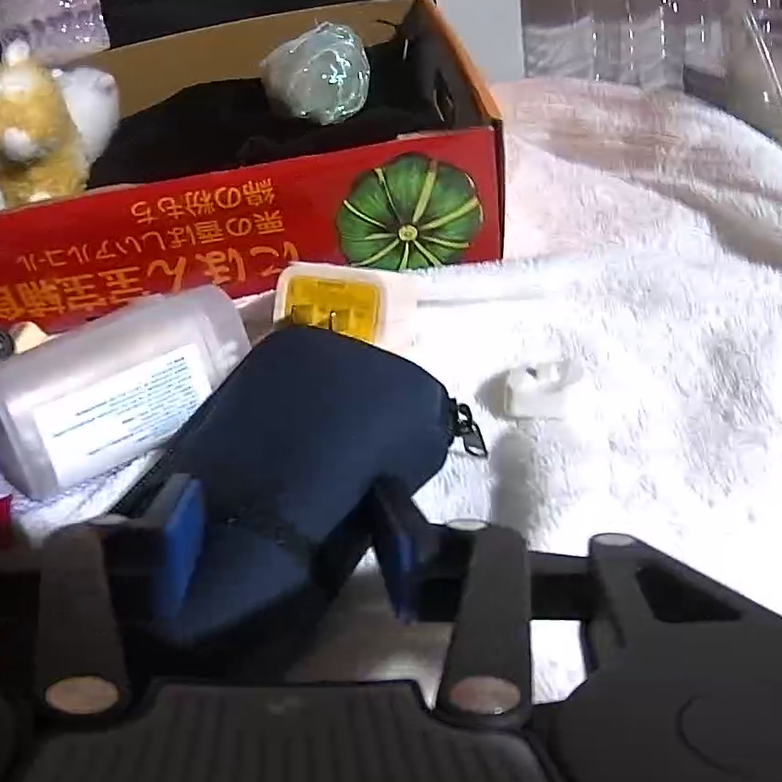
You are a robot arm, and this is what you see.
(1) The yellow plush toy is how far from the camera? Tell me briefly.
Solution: 31.5 cm.
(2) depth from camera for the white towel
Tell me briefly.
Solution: About 20.4 cm.
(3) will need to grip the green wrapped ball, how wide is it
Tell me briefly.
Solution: That'd be about 6.1 cm.
